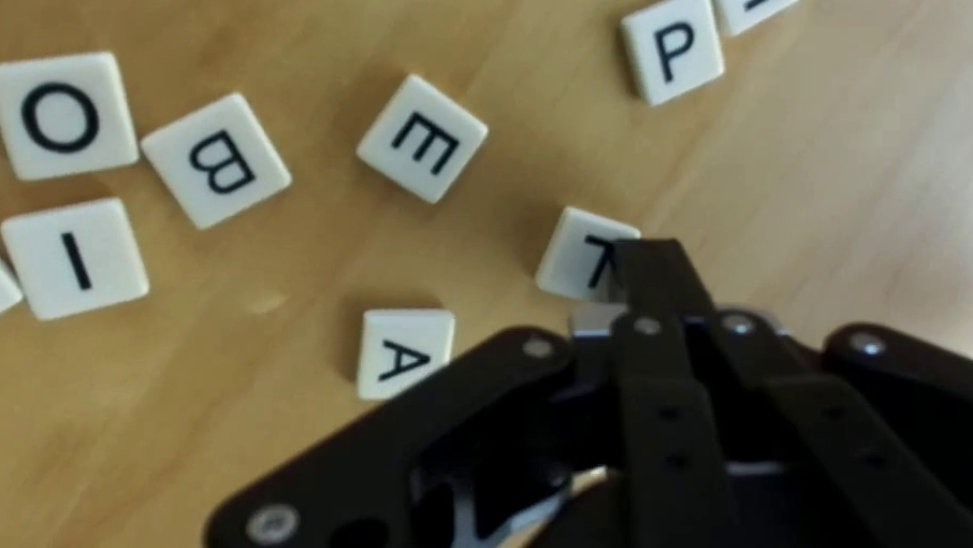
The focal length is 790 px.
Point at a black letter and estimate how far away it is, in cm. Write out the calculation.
Location: (44, 89)
Endpoints: (60, 83), (60, 152)
Size in pixels = 152 - 83 = 69 px
True size: about 1.1 cm
Distance from the camera = focal length * true size / size in pixels = 790 * 1.1 / 69 = 12.6 cm
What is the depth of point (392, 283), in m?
0.16
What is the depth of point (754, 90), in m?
0.17
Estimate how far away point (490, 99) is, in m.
0.15
